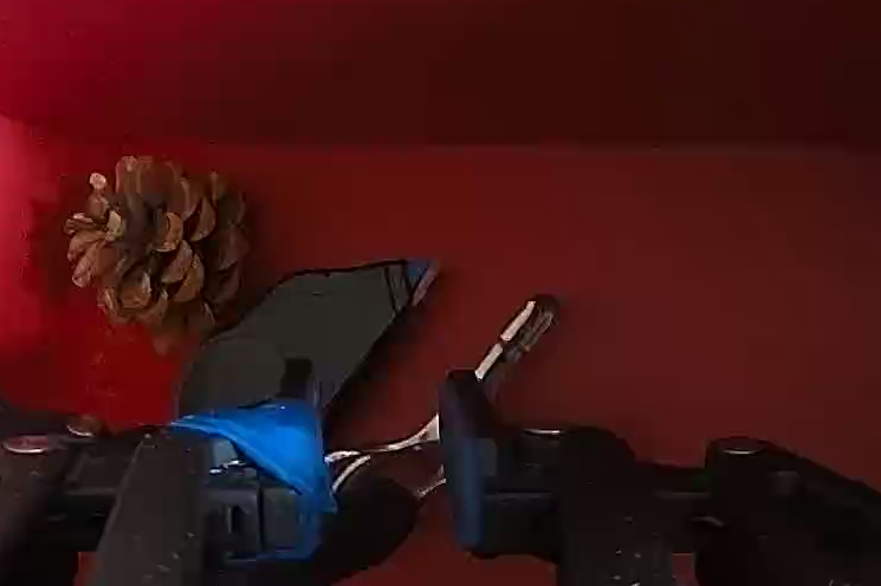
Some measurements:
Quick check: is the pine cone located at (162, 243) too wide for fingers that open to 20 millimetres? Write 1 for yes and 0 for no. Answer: 1
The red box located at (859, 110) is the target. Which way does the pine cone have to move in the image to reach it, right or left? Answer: right
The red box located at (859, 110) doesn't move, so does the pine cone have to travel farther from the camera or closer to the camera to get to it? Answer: closer
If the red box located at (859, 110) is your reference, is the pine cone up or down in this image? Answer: down
